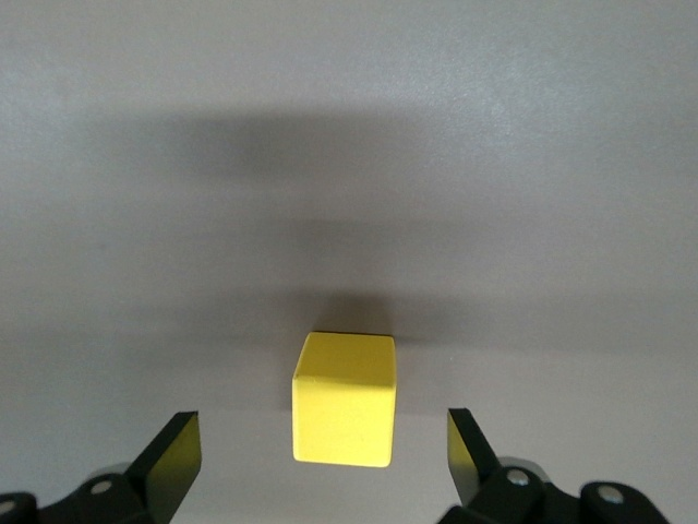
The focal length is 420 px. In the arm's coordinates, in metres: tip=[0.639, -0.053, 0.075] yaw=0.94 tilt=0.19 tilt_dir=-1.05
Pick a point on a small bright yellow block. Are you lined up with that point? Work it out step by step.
Small bright yellow block: pixel (345, 384)
Where the gripper would land: (340, 338)
Gap right in the picture ≈ 0.005 m
Gap up in the picture ≈ -0.007 m
Picture right, in the arm's axes = (cos(yaw), sin(yaw)) = (cos(0.94), sin(0.94)) = (0.590, 0.808)
Picture up, in the arm's axes = (-sin(yaw), cos(yaw)) = (-0.808, 0.590)
Move = gap right × picture right + gap up × picture up = 0.005 × (0.590, 0.808) + (-0.007) × (-0.808, 0.590) = (0.009, 0.000) m
Target = tip + move = (0.639, -0.053) + (0.009, 0.000) = (0.648, -0.053) m
Distance to move = √(0.009² + 0.000²) = 0.009 m
Lined up (within 0.02 m)? 0.009 < 0.02, so yes
